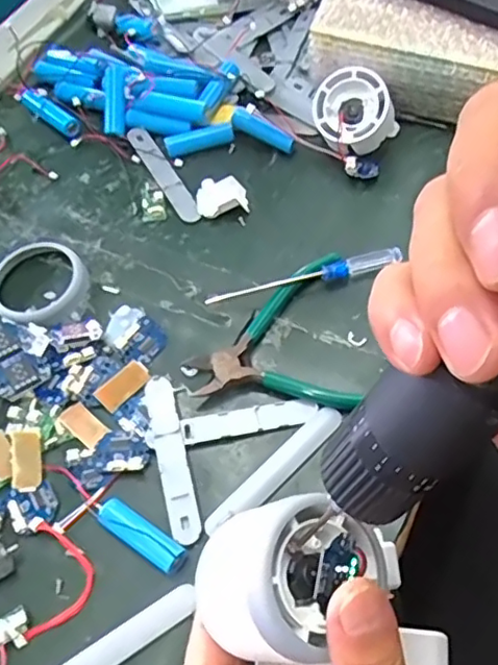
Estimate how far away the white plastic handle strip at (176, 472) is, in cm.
34.0
